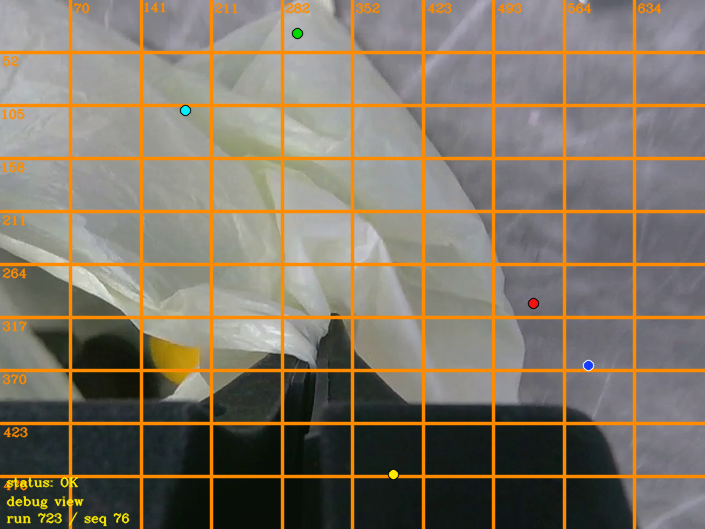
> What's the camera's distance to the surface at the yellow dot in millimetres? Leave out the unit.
30
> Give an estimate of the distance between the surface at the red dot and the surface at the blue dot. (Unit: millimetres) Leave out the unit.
37
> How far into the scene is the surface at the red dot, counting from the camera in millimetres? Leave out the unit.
217
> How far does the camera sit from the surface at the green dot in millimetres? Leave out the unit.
208
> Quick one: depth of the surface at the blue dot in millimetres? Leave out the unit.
217
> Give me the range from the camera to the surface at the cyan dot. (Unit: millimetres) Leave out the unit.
202
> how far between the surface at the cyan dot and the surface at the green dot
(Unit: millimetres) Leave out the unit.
60
